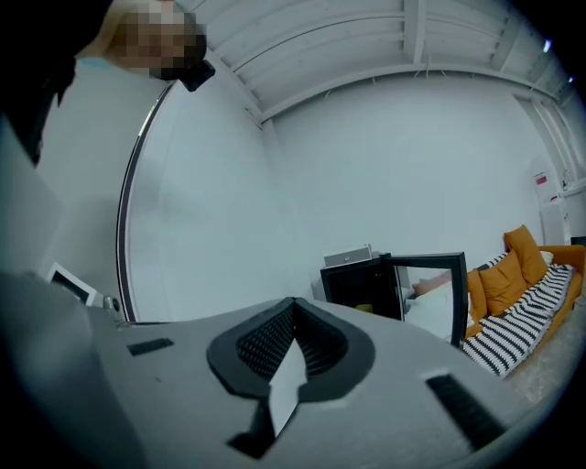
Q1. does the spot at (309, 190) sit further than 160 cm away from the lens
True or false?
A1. false

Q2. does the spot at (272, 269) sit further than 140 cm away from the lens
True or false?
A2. false

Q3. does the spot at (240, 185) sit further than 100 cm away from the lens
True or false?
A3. false

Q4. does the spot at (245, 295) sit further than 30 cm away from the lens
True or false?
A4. true

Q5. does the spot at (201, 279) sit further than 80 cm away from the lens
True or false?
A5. false

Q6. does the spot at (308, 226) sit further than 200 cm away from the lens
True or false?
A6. false

